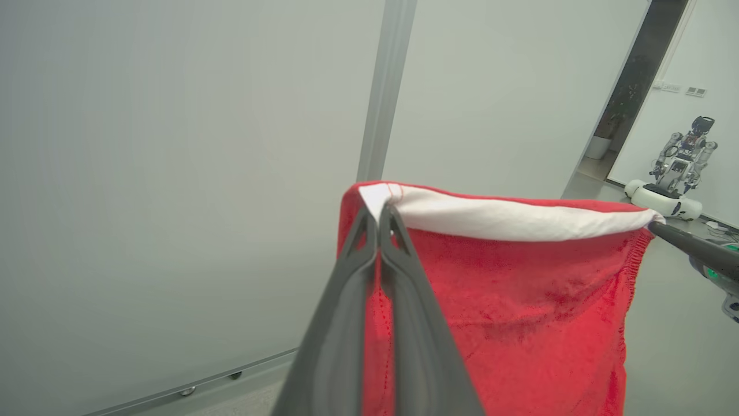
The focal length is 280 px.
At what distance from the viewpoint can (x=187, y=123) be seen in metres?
0.33

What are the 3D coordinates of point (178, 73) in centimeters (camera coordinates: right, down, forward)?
(-21.0, -14.0, 30.4)

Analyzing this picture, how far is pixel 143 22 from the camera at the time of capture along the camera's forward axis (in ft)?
0.89

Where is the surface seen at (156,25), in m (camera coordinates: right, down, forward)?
(-0.216, -0.179, 0.277)

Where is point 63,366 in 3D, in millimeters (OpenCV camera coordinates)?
(-444, 243, 378)

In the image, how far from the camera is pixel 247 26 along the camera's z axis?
318 mm

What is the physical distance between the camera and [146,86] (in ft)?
0.97

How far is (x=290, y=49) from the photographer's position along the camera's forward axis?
0.35 m

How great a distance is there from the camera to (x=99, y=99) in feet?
0.92

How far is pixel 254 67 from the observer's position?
34.0 centimetres

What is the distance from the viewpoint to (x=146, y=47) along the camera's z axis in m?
0.28

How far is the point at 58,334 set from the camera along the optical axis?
359mm
